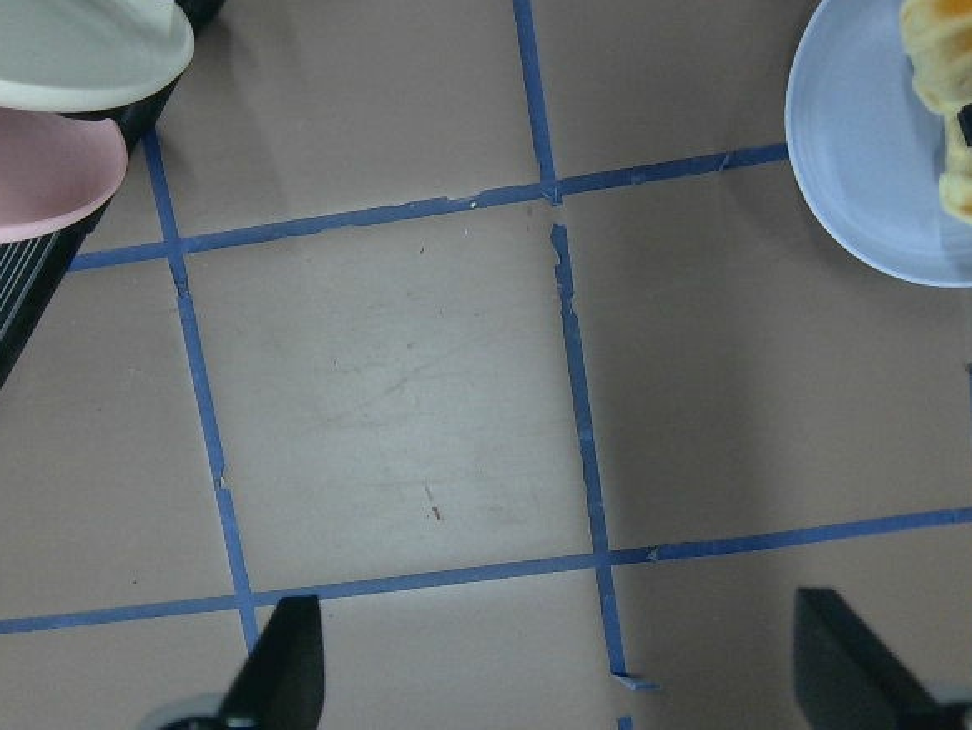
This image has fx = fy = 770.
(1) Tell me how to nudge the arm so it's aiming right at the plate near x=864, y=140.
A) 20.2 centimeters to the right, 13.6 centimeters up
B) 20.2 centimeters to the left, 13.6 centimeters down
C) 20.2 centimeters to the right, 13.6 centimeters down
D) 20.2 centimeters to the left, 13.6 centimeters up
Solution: A
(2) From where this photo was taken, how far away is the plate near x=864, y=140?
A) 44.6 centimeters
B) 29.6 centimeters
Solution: A
